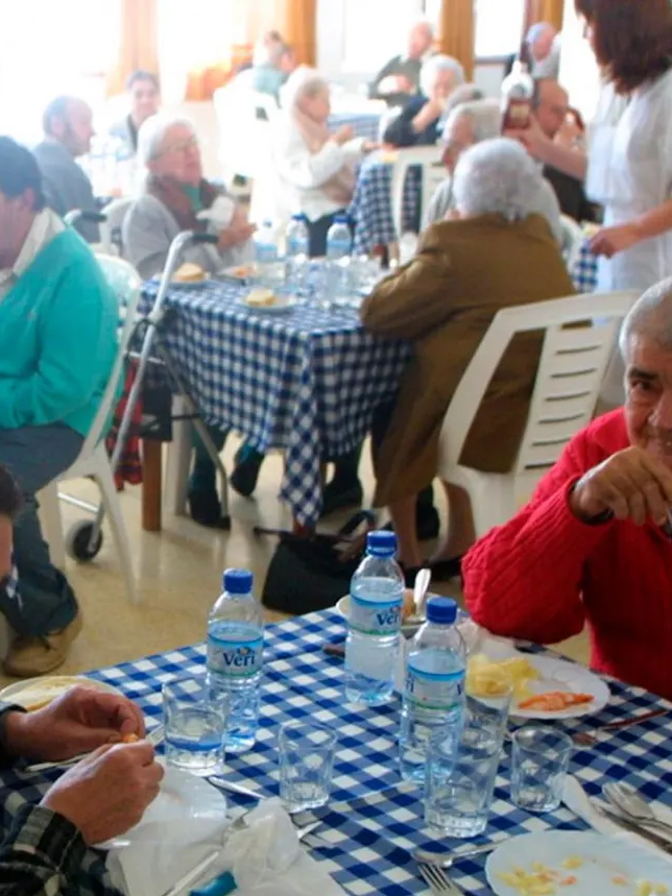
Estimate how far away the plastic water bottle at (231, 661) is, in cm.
168.1
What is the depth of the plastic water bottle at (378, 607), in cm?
177.4
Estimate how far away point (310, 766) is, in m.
1.514
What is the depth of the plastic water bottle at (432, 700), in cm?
157.4
